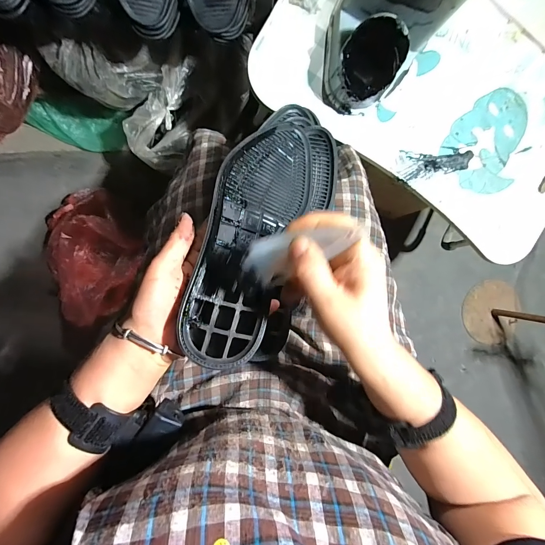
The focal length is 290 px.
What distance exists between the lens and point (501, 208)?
0.509 metres

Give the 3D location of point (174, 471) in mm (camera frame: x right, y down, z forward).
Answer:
(-69, 139, 205)

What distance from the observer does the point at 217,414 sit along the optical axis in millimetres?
296

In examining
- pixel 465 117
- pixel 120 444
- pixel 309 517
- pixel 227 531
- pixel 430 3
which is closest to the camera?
pixel 227 531

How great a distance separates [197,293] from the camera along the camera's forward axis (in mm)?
256

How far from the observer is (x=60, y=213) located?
704 mm

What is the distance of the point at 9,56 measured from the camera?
0.570 metres

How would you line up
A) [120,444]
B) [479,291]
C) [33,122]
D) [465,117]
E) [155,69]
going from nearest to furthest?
[120,444] → [465,117] → [155,69] → [33,122] → [479,291]

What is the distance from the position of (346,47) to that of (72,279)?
2.349ft

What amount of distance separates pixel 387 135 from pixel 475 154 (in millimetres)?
161

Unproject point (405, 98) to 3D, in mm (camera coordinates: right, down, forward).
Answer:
(215, -282, 477)

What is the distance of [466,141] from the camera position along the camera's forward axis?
0.493 meters

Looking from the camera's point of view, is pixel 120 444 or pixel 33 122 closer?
pixel 120 444

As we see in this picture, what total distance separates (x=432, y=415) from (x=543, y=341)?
1040 mm

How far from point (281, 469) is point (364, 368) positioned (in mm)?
101

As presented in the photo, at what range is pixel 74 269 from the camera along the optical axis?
0.702 m

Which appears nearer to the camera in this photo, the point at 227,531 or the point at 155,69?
the point at 227,531

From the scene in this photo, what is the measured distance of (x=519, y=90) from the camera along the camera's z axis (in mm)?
502

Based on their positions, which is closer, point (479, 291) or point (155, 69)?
point (155, 69)

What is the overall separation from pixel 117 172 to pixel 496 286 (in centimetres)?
114.7

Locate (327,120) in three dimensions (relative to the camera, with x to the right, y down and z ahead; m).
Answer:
(0.085, -0.237, 0.460)

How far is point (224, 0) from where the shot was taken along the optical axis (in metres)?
0.439

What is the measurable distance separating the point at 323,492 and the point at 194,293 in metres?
0.181
